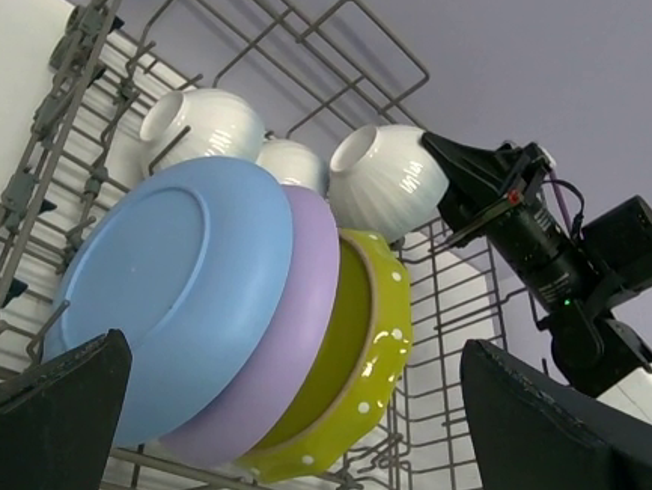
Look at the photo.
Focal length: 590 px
depth of point (231, 17)
Use cm.
59.7 centimetres

Now find how far point (583, 260) is from point (231, 17). Use cm.
40.6 centimetres

Which of point (51, 241) and point (447, 400) is at the greater distance from the camera?
Point (447, 400)

point (583, 260) further from lens than point (226, 294)
Yep

For the log: distance between point (447, 400) and point (125, 131)? Use cm.
49.4 centimetres

